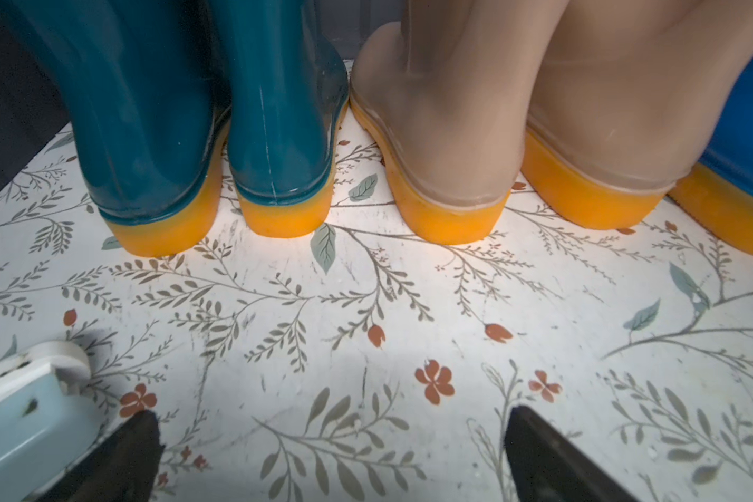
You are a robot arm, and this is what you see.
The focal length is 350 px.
Find the distance between the back-corner beige boot @ column 444, row 71 and the camera. Give it in cm. Digits only.
15.7
In this camera frame, is the back-corner beige boot @ column 444, row 71 above or below where the gripper is pointing, i.e. should it move up or down?
up
How far laterally do the gripper fingers have to travel to be aligned with the back-corner beige boot @ column 444, row 71 in cm?
5.1 right
